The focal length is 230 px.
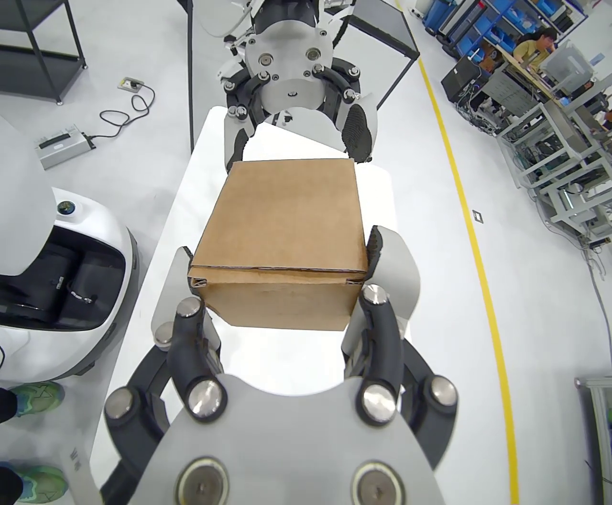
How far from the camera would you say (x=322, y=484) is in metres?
0.048

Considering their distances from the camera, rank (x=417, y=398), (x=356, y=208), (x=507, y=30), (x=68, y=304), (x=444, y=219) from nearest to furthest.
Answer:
1. (x=417, y=398)
2. (x=356, y=208)
3. (x=68, y=304)
4. (x=444, y=219)
5. (x=507, y=30)

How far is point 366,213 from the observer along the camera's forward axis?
0.657 m

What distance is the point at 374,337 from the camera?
0.240 feet

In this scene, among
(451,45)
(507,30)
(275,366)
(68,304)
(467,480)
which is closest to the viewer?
(275,366)

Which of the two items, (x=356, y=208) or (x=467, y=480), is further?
(x=467, y=480)

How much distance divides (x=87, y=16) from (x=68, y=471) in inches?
98.20

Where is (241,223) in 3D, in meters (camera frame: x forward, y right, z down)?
(0.113, -0.026, -0.012)

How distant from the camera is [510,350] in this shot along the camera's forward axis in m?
1.590

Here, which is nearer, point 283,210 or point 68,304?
point 283,210

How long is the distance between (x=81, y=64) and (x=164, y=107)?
471mm

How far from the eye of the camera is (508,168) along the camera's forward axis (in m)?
2.689

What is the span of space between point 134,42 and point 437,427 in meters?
2.239

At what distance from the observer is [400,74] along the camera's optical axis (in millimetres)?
764

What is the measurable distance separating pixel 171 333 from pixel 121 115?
5.271 feet

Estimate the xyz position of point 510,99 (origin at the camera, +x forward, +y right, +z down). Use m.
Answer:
(2.622, 2.809, -1.905)

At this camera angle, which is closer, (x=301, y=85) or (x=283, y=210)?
(x=283, y=210)

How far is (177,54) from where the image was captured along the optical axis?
150.6 cm

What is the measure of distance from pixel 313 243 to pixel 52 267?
97.2 centimetres

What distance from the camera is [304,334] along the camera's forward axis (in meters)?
0.473

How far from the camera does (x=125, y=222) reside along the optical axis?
3.427 feet

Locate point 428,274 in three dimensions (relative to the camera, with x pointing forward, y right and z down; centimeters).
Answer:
(157.1, 95.0, 18.6)

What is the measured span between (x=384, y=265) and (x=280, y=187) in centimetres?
7.0
